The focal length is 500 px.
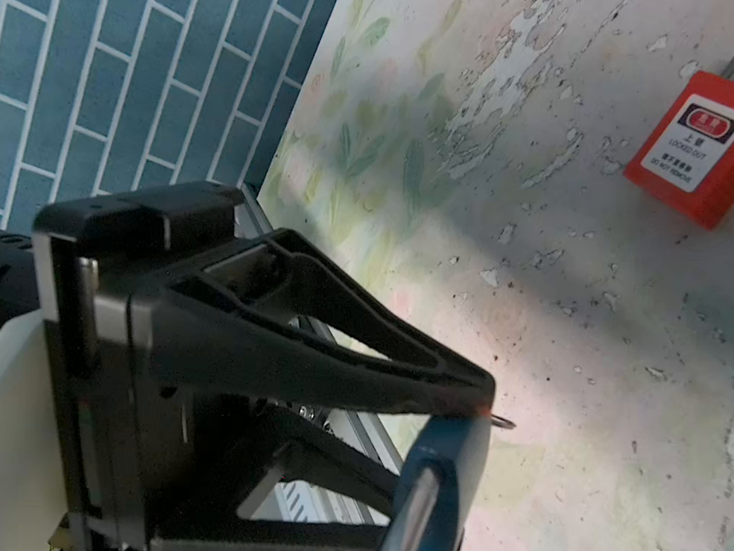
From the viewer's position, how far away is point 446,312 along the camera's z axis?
1.056 ft

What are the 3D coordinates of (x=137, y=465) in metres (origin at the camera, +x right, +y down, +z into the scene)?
(-0.055, 0.043, 0.117)

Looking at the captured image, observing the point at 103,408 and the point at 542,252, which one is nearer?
the point at 103,408

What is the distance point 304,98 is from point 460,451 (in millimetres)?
559

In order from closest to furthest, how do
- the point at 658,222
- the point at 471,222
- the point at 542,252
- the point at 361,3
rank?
the point at 658,222 → the point at 542,252 → the point at 471,222 → the point at 361,3

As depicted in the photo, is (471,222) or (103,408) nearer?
(103,408)

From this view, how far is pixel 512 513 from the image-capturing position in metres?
0.246

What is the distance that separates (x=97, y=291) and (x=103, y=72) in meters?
0.584

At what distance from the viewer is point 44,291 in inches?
4.49

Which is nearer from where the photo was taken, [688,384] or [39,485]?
[39,485]

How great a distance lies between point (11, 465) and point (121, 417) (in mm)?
22

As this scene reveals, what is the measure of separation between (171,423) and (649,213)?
217 mm

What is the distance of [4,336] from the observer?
0.360ft

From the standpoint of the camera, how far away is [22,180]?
0.608 metres

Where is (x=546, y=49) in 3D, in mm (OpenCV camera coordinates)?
(107, -123, 312)

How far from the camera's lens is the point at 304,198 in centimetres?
54.1

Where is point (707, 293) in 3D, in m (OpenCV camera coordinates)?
(0.137, 0.008, 0.204)

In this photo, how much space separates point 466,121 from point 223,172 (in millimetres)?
435

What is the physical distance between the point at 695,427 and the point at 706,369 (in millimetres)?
22

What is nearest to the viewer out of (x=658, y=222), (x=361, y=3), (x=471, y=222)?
(x=658, y=222)

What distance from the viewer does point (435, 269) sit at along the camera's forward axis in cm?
34.1

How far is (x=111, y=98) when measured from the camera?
1.993 feet

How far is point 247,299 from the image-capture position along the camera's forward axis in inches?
5.24
